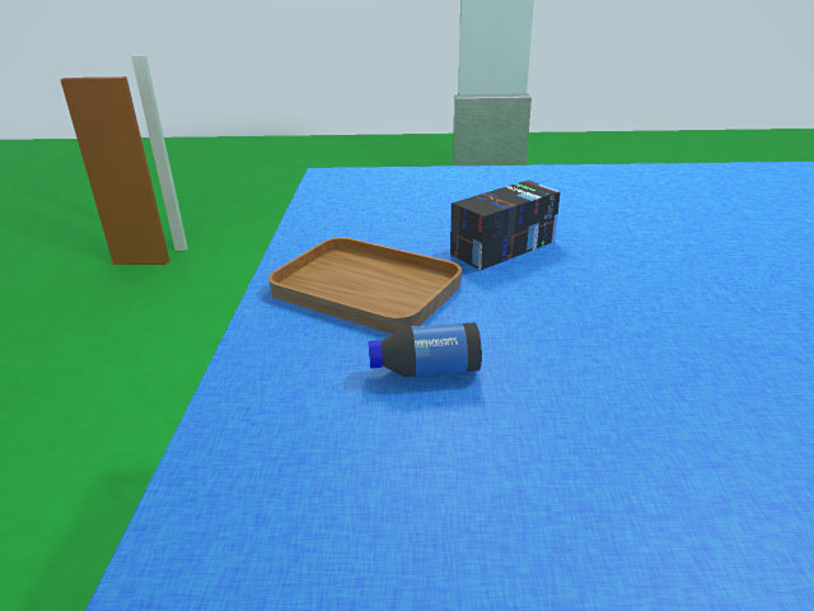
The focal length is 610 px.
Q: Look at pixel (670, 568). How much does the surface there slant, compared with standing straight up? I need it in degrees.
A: 90
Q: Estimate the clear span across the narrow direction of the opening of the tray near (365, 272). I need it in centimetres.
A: 16.4
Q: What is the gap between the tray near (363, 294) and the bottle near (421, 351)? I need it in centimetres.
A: 5.2
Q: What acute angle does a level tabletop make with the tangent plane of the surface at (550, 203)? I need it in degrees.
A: 89
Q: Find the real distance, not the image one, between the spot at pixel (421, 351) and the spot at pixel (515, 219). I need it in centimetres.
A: 33.8
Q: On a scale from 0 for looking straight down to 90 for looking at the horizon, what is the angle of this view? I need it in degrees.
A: 60
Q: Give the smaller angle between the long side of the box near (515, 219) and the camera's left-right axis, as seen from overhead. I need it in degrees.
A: 37
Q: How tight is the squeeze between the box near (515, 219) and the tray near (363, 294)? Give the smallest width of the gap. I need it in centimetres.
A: 4.2
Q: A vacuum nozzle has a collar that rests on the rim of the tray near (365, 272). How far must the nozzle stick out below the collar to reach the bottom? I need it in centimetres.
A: 1.8
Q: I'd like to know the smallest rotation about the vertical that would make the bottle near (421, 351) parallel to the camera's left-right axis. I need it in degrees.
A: 6
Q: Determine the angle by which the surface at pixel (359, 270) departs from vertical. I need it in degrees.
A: 90
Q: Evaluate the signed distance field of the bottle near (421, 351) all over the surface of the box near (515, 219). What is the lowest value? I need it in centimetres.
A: 21.2
